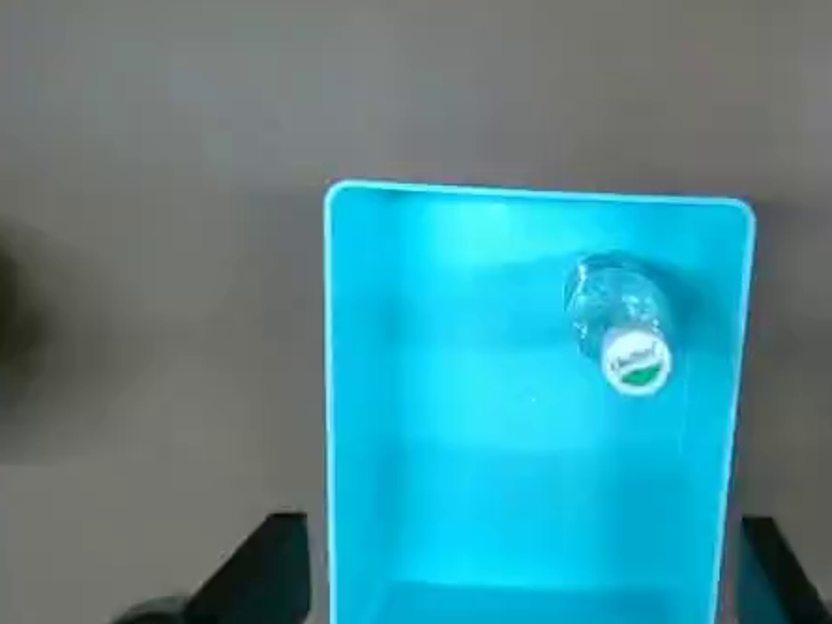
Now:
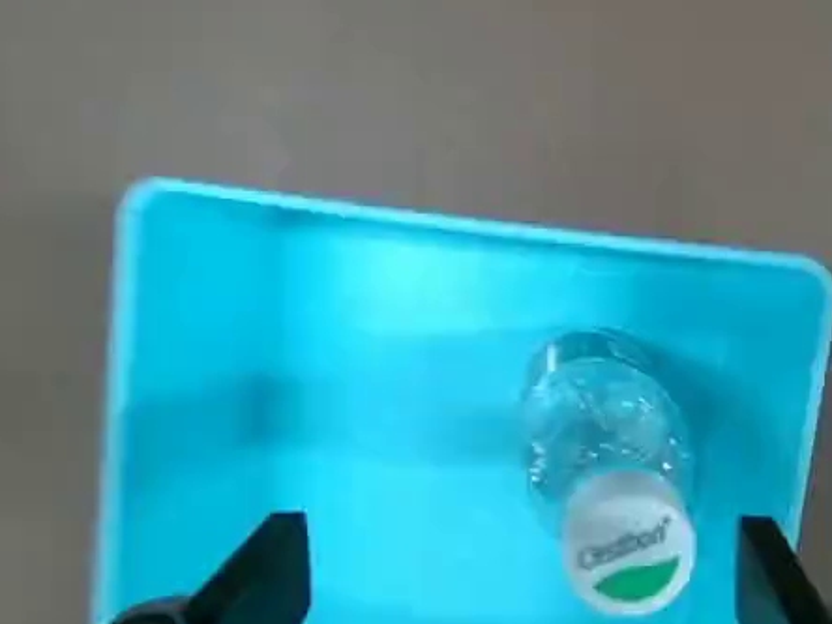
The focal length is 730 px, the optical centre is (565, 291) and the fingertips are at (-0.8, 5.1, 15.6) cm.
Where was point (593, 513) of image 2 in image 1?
[616, 343]
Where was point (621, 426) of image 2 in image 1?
[630, 306]
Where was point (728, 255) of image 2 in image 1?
[687, 200]
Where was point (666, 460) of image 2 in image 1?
[655, 318]
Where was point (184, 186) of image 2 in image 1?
[358, 183]
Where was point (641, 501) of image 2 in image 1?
[642, 336]
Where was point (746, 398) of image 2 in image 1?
[705, 291]
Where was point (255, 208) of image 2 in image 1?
[392, 192]
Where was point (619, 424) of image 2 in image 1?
[629, 305]
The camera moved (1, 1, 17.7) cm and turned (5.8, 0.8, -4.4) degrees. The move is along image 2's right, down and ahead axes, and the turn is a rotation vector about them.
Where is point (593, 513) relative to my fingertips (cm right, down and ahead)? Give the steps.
Match in image 1: (616, 343)
Lens distortion: small
With the camera's turn undone = (616, 343) rotated by (-5.8, -0.8, 4.4) degrees = (599, 421)
Parallax in y = 421 − 513 = -92 px
Pixels from centre = 421 − 291 = 130 px
Depth = (focal length × move down − pixels from centre × move ahead) ÷ parallax = (730 × 1 − 130 × 17.7) ÷ (-92) = (730 − 2301) ÷ (-92) = -1571 ÷ (-92) = 17.1 cm
Right of the camera = (x − centre x) × depth ÷ focal length = (593 − 565) × 17.1 ÷ 730 = 0.7 cm
Down from the camera = (y − centre y) × depth ÷ focal length = (513 − 291) × 17.1 ÷ 730 = 5.2 cm
Offset = (right, down, depth) − fingertips = (0.7, 5.2, 17.1) − (-0.8, 5.1, 15.6) = (1.5, 0.1, 1.5) cm
Would the fingertips close on that exact spot? maybe
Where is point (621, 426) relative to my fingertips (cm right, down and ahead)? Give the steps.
Match in image 1: (630, 306)
Lens distortion: small
With the camera's turn undone = (630, 306) rotated by (-5.8, -0.8, 4.4) degrees = (616, 385)
Parallax in y = 385 − 426 = -41 px
Pixels from centre = 385 − 291 = 94 px
Depth = (focal length × move down − pixels from centre × move ahead) ÷ parallax = (730 × 1 − 94 × 17.7) ÷ (-41) = (730 − 1663.8) ÷ (-41) = -933.8 ÷ (-41) = 22.8 cm
Right of the camera = (x − centre x) × depth ÷ focal length = (621 − 565) × 22.8 ÷ 730 = 1.7 cm
Down from the camera = (y − centre y) × depth ÷ focal length = (426 − 291) × 22.8 ÷ 730 = 4.2 cm
Offset = (right, down, depth) − fingertips = (1.7, 4.2, 22.8) − (-0.8, 5.1, 15.6) = (2.5, -0.9, 7.2) cm
Would the fingertips close on that exact spot? no
